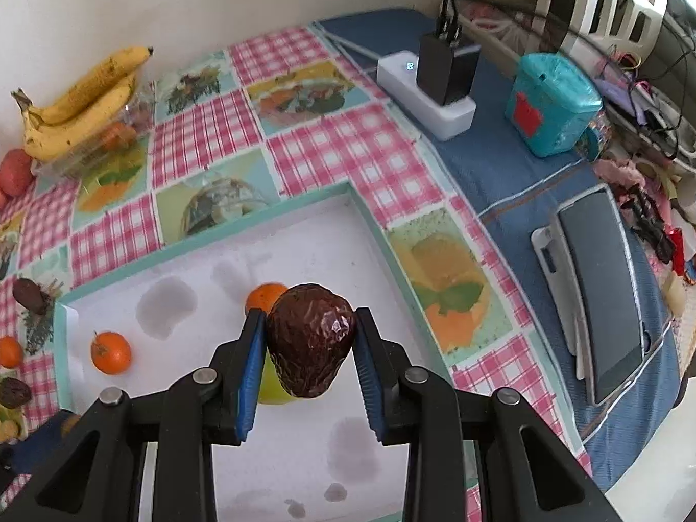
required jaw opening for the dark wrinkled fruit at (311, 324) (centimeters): 3.1
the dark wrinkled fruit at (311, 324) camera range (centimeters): 10.1
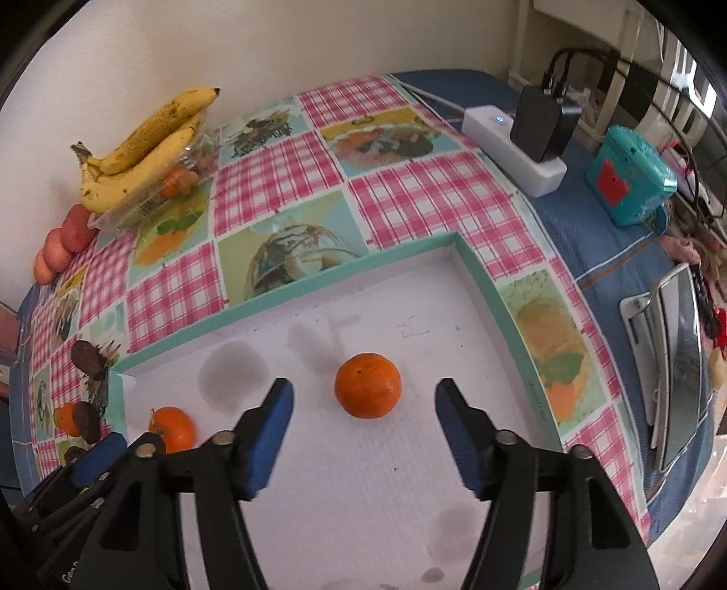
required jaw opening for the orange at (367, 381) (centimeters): 3.4
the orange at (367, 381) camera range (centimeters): 13.6
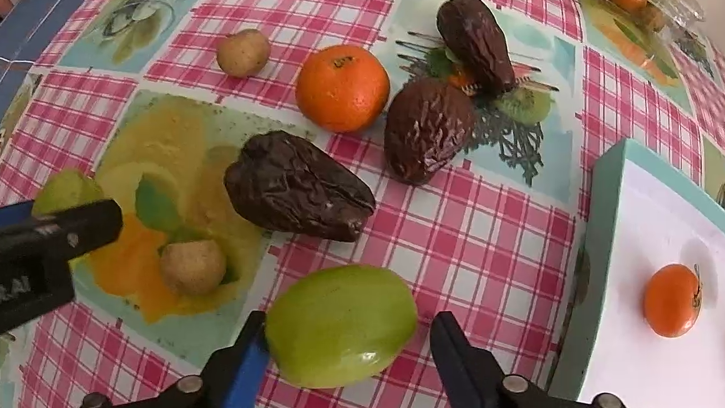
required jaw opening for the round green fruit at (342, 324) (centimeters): 4.8
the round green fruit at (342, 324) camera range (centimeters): 9.7
